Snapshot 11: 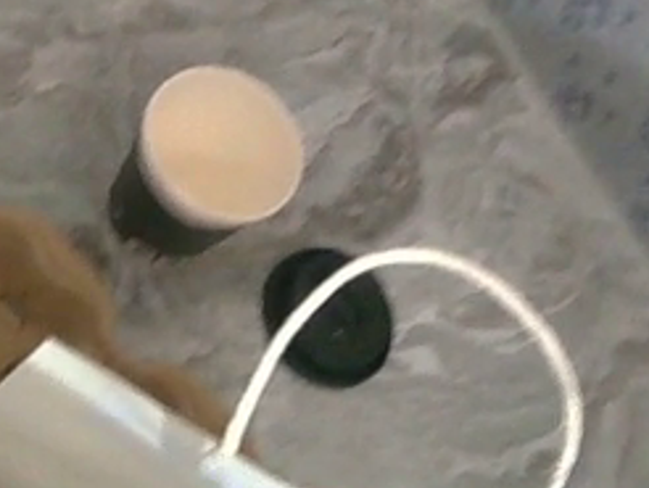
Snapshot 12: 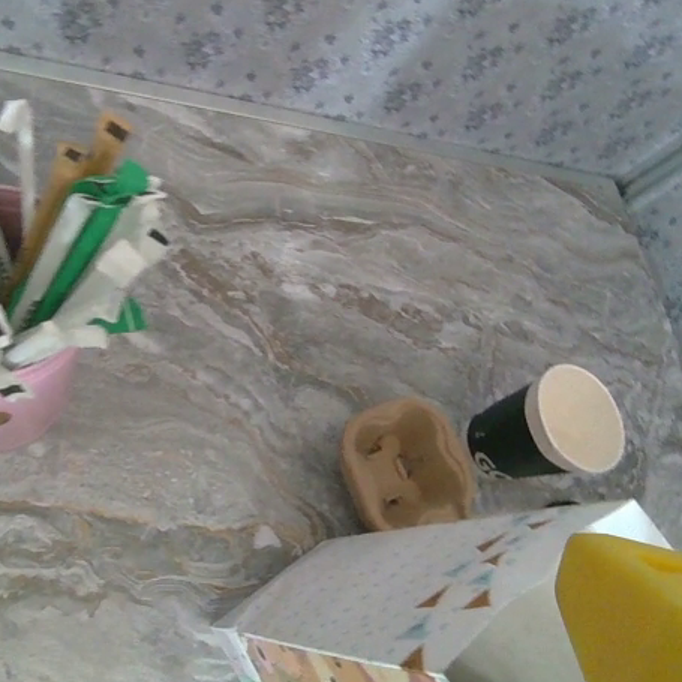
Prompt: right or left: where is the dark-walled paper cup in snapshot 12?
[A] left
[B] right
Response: [B]

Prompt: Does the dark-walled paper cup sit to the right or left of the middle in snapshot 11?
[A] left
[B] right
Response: [A]

